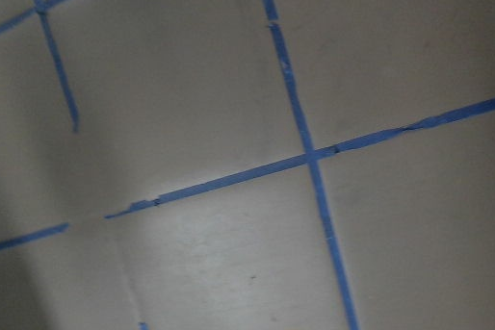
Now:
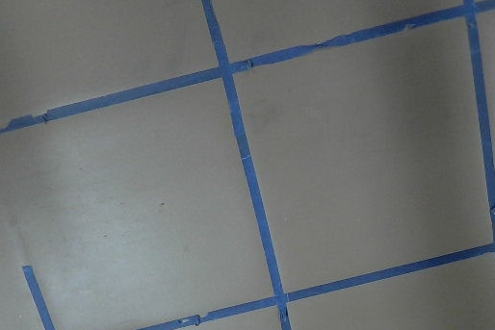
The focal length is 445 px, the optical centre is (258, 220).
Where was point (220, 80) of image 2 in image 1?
[305, 166]
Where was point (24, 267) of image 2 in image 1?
[140, 324]
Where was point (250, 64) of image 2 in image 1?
[335, 150]
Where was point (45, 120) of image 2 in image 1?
[157, 204]
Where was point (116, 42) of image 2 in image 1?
[212, 136]
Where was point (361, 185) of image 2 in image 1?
[454, 268]
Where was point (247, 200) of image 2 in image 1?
[333, 278]
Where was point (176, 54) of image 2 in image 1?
[265, 144]
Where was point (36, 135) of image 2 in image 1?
[149, 215]
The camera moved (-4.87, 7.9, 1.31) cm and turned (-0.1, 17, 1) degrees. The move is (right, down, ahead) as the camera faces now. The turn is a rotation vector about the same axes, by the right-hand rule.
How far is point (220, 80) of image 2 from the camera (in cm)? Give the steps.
Match in image 1: (305, 166)
Lens distortion: small
With the camera's turn undone = (305, 166) rotated by (0.1, -17, -1) degrees = (171, 165)
Disparity in y = 165 − 80 = 85 px
Pixels from centre = 165 − 220 = -55 px
Depth = (focal length × move down − pixels from centre × move ahead) / disparity = (445 × 7.9 − (-55) × 1.31) / 85 = (3515.5 − (-72.05)) / 85 = 3587.55 / 85 = 42.2 cm
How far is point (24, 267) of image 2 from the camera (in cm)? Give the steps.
Match in image 1: (140, 324)
Lens distortion: small
With the camera's turn undone = (140, 324) rotated by (0.1, -17, -1) degrees = (-16, 341)
Disparity in y = 341 − 267 = 74 px
Pixels from centre = 341 − 220 = 121 px
Depth = (focal length × move down − pixels from centre × move ahead) / disparity = (445 × 7.9 − 121 × 1.31) / 74 = (3515.5 − 158.51) / 74 = 3356.99 / 74 = 45.4 cm
